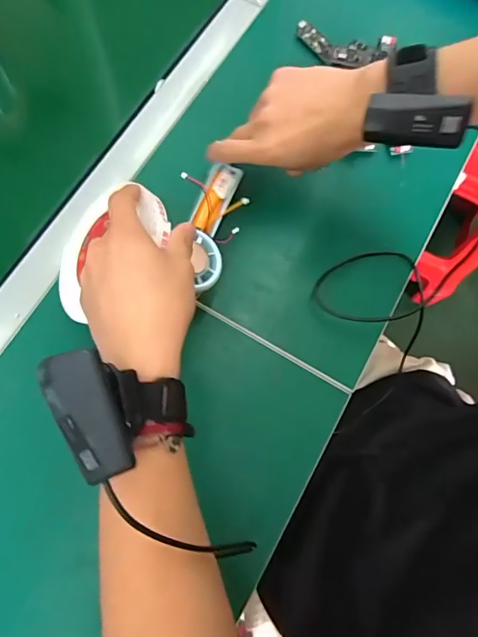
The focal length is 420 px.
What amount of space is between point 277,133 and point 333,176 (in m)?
0.125

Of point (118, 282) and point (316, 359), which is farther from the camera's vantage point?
point (316, 359)

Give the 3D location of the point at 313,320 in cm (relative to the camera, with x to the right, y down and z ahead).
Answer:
(7.2, 0.2, 41.8)

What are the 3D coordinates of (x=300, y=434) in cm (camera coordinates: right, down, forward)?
(5.9, 11.6, 41.9)

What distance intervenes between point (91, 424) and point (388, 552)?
23.8cm

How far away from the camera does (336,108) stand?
0.353m

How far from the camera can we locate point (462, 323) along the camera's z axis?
1.394 m

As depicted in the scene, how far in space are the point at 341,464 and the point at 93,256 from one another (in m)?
0.310

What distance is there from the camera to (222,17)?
50.9 centimetres

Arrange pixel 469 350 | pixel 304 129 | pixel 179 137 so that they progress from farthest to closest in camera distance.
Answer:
pixel 469 350 → pixel 179 137 → pixel 304 129

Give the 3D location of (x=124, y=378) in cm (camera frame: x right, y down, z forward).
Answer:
(-6.6, 3.5, 23.7)

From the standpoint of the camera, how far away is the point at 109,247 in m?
0.283

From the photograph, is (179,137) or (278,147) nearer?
(278,147)

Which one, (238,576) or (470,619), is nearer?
(470,619)

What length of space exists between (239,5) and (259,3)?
0.97 inches

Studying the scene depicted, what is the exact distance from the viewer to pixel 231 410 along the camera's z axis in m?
0.424

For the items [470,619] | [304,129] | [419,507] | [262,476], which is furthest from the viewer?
[262,476]

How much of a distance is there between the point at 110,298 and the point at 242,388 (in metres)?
0.198

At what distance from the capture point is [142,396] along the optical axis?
0.242 meters

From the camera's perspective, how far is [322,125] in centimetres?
35.8

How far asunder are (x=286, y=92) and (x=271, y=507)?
362mm

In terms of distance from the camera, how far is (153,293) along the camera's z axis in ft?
0.914

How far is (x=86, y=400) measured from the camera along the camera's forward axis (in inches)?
8.61
